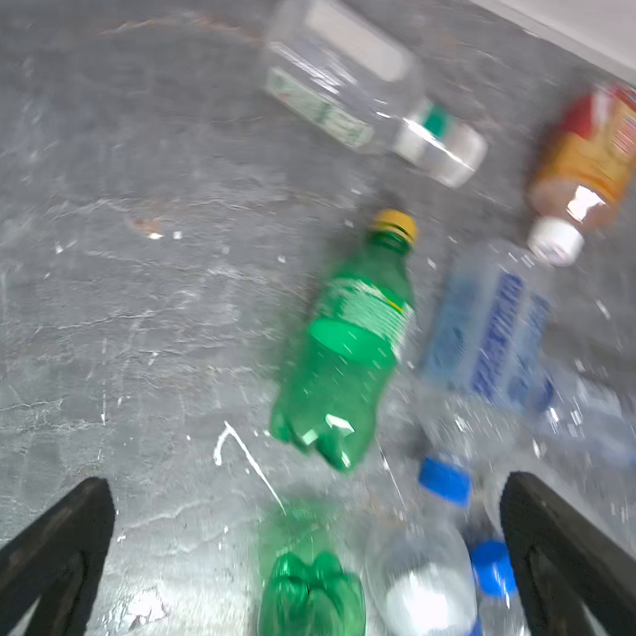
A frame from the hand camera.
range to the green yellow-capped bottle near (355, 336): 9.1 in.
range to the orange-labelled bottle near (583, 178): 11.5 in.
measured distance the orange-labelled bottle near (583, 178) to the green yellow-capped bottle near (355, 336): 8.2 in.
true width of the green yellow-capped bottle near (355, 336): 2.1 in.
